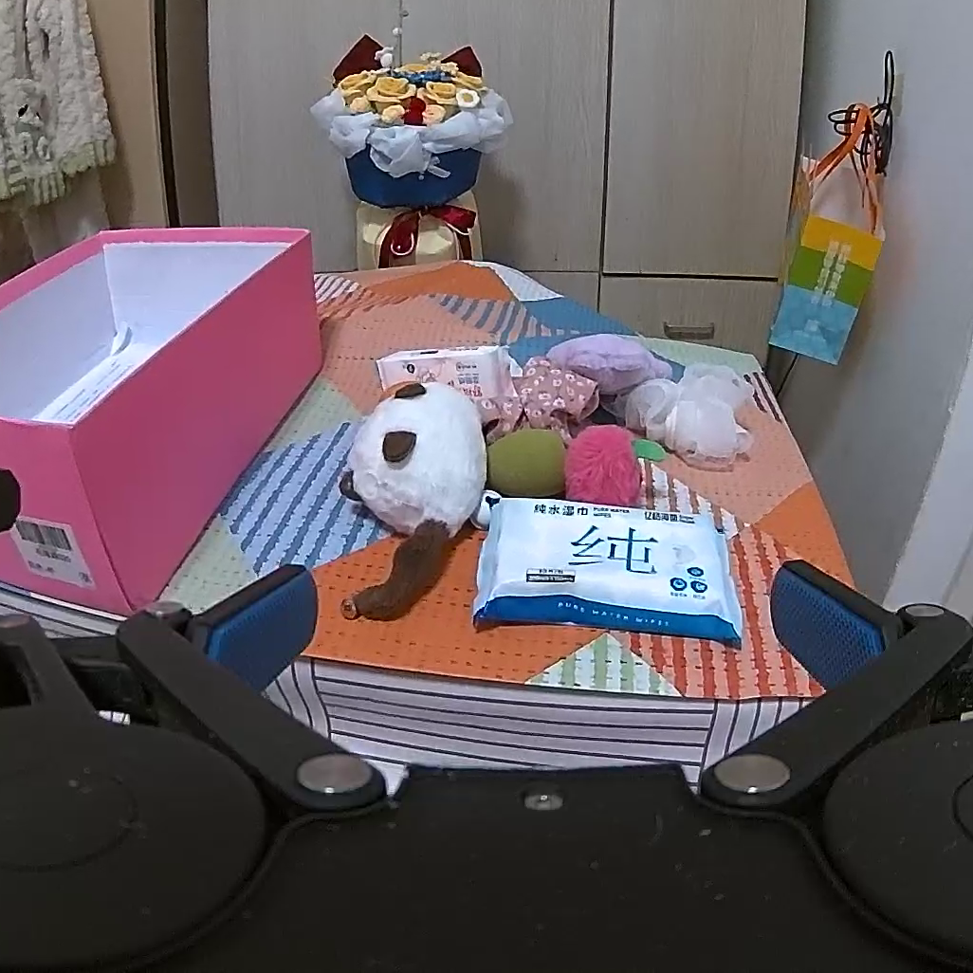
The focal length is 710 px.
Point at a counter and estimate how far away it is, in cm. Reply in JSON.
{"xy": [514, 718], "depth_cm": 28.9}
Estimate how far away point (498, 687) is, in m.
0.29
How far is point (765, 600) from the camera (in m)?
0.34
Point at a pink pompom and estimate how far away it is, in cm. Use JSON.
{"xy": [604, 467], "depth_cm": 36.3}
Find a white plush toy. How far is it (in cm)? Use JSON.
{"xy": [424, 457], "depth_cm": 34.7}
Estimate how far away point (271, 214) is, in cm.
118.5
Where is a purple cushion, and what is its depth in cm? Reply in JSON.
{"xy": [609, 357], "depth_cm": 43.1}
